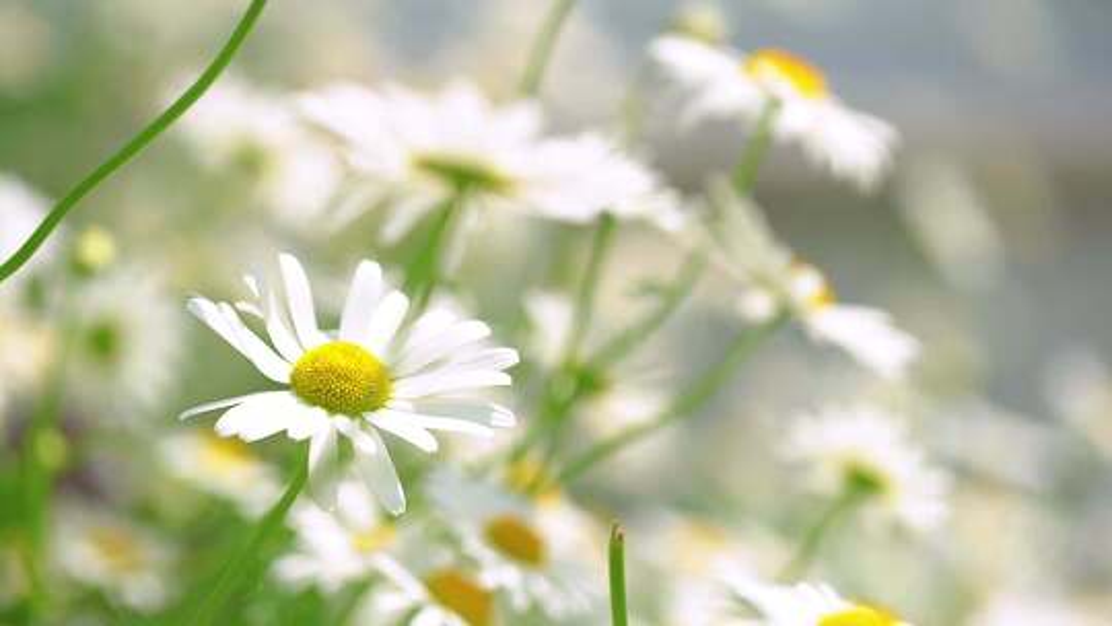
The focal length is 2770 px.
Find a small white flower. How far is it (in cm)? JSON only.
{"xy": [480, 157], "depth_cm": 32.8}
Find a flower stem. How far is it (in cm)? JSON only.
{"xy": [678, 404], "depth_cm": 36.8}
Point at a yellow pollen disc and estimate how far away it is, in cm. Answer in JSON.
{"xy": [342, 379], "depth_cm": 27.0}
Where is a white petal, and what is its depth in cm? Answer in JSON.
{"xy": [301, 301], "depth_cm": 27.9}
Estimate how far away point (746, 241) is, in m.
0.36
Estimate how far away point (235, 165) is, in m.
0.48
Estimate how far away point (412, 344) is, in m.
0.28
